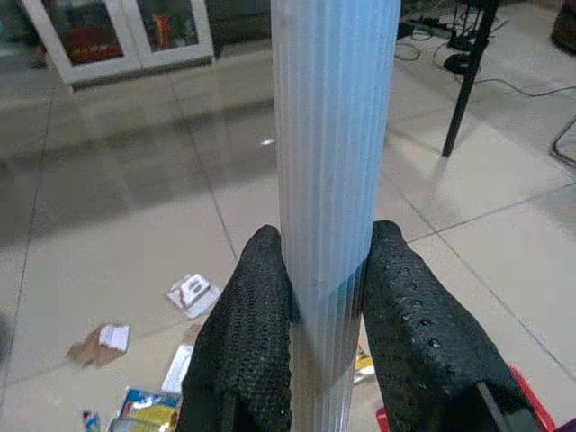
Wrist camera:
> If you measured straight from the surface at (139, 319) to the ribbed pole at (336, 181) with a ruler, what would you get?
883 millimeters
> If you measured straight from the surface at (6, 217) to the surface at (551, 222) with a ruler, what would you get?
1568 millimeters
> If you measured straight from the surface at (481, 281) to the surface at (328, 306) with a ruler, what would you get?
938 millimeters
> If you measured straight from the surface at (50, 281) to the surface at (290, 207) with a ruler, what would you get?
1050 millimeters
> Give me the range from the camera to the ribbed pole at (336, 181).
67 millimeters
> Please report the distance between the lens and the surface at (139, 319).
835 millimeters
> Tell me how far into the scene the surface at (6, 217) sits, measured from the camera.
1065 millimeters
